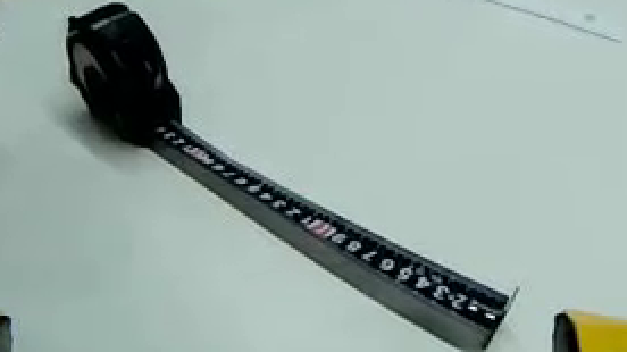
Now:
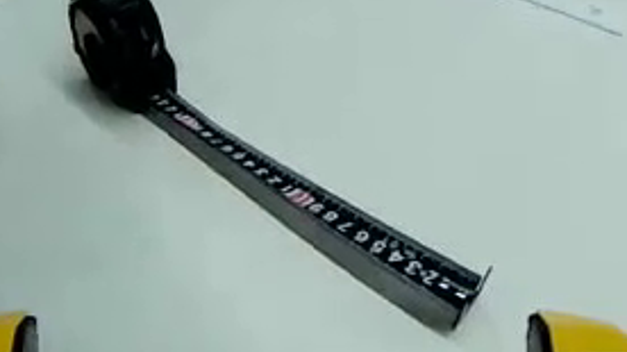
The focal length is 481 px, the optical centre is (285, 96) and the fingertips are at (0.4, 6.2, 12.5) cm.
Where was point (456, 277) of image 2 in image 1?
[484, 298]
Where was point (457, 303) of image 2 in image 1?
[487, 324]
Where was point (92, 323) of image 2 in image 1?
[87, 339]
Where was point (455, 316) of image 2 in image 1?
[486, 337]
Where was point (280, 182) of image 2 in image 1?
[299, 214]
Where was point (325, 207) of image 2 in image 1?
[348, 237]
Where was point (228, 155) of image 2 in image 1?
[242, 188]
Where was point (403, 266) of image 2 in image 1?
[431, 292]
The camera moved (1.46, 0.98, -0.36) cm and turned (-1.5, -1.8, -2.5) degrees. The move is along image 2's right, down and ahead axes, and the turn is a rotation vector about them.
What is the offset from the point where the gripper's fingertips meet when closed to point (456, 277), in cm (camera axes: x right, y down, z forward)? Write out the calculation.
In image 1: (484, 298)
Lens distortion: too large to triangulate
Depth ≈ 19.7 cm
Right of the camera ≈ 7.7 cm
Down from the camera ≈ 8.2 cm
Offset = (right, down, depth) − fingertips = (7.7, 8.2, 19.7) − (0.4, 6.2, 12.5) = (7.3, 2.0, 7.2) cm
Would the fingertips close on that exact spot? no
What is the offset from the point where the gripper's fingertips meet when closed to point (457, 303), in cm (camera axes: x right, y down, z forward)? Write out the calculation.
In image 1: (487, 324)
Lens distortion: too large to triangulate
Depth ≈ 18.5 cm
Right of the camera ≈ 7.4 cm
Down from the camera ≈ 8.9 cm
Offset = (right, down, depth) − fingertips = (7.4, 8.9, 18.5) − (0.4, 6.2, 12.5) = (7.0, 2.7, 6.0) cm
Would the fingertips close on that exact spot? no
